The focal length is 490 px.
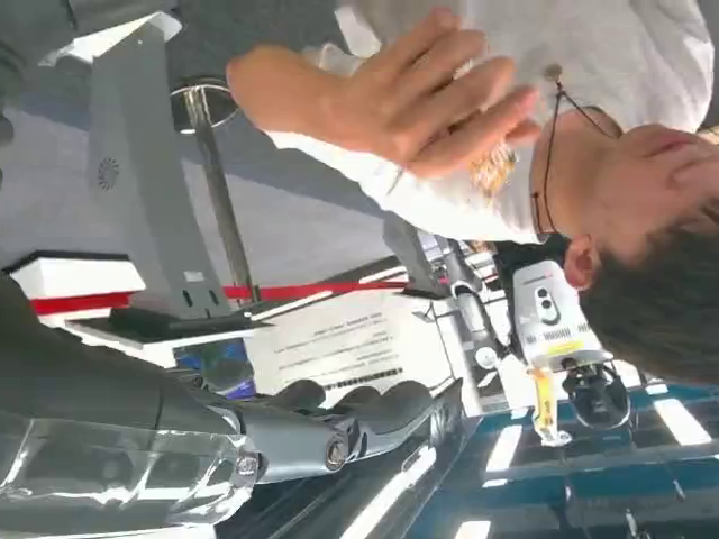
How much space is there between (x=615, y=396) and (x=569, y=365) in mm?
180

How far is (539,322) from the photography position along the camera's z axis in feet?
5.936

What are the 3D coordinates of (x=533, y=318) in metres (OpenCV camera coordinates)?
(0.624, 0.177, 1.820)

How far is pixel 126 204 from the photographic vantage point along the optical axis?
1324mm

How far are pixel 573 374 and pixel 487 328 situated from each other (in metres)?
0.346

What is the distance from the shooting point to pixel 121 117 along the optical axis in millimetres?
1339

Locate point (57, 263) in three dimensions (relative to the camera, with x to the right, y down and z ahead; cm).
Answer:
(-191.9, -4.1, 292.5)

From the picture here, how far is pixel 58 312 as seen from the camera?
1.224m

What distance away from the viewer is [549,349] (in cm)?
178.9

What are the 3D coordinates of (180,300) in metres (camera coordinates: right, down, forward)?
(-0.475, 0.081, 1.250)

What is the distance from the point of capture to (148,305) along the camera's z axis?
1.276 meters

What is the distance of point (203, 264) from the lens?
1.391 metres

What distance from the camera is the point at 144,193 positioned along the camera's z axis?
1.319 metres

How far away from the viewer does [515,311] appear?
6.059ft
